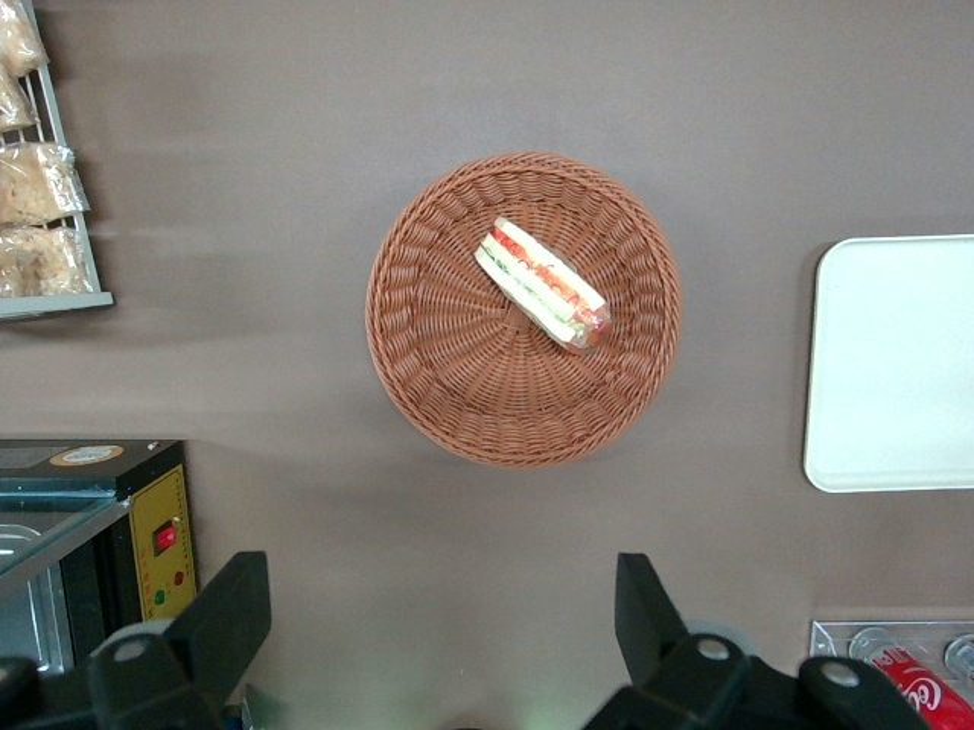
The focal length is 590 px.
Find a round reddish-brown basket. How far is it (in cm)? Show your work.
Pixel: (428, 350)
Edge pixels: (366, 309), (681, 309)
Apparent span = 681 - 366 = 315 px
True span: about 29.3 cm
Depth = focal length * true span / apparent span = 590 * 29.3 / 315 = 54.9 cm
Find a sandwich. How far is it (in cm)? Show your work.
Pixel: (542, 286)
Edge pixels: (520, 306), (562, 262)
Apparent span = sqrt((562 - 520)^2 + (306 - 262)^2) = 61 px
True span: about 5.1 cm
Depth = focal length * true span / apparent span = 590 * 5.1 / 61 = 49.3 cm
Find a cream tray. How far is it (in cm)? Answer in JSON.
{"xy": [898, 367], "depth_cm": 60.8}
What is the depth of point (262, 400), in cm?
62.7
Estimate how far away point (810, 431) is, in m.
0.621
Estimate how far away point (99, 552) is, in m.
0.516
